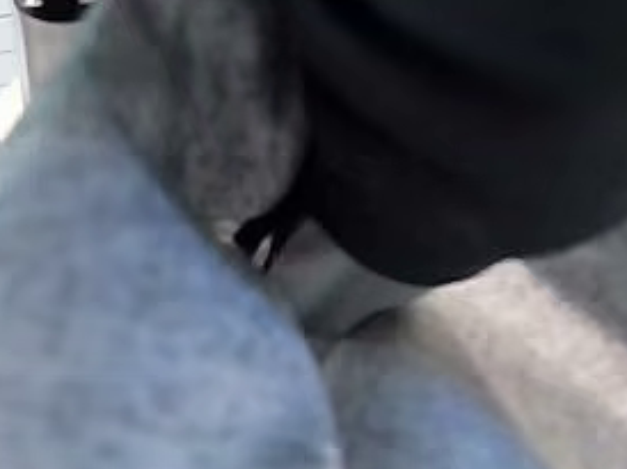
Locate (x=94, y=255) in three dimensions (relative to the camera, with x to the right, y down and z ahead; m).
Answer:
(-0.019, 0.002, 0.061)

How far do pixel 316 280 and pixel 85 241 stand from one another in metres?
0.032

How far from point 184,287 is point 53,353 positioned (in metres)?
0.014

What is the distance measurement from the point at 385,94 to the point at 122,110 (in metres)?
0.024

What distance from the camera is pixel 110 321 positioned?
5.9cm

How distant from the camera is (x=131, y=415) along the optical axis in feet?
0.187

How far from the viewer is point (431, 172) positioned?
0.069 metres

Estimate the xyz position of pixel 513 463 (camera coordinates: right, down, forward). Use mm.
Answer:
(21, 25, 80)

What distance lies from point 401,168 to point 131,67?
2.7 cm

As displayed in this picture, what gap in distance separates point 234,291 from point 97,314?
1.6cm

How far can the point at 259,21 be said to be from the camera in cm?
6.8

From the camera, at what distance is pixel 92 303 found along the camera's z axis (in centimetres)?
5.9

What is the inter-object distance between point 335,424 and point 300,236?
0.070ft

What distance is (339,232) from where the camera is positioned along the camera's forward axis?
80mm

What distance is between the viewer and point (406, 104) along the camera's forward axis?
2.53 inches

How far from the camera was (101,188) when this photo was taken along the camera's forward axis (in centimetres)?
6.3

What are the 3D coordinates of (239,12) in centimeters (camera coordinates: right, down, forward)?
(-0.7, -2.0, 6.8)

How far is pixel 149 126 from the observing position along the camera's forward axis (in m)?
0.068
